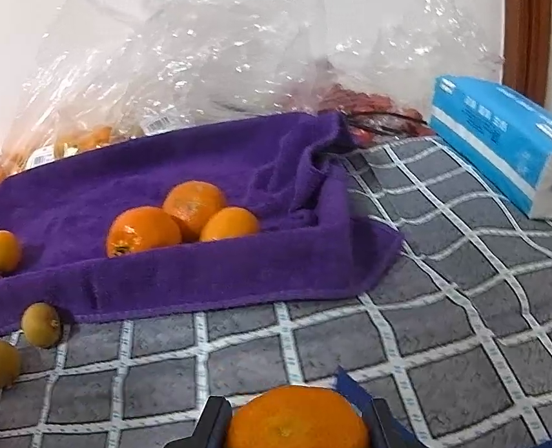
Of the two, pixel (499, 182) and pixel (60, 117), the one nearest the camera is pixel (499, 182).
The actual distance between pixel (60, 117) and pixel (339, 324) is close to 16.3 inches.
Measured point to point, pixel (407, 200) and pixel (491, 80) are 13.0 inches apart.
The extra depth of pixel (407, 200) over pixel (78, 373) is 3.9 inches.
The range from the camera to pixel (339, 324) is 7.0 inches.
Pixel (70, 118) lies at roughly 16.4 inches from the camera.
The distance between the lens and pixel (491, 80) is 18.3 inches.
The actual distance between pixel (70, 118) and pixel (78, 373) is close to 13.6 inches.
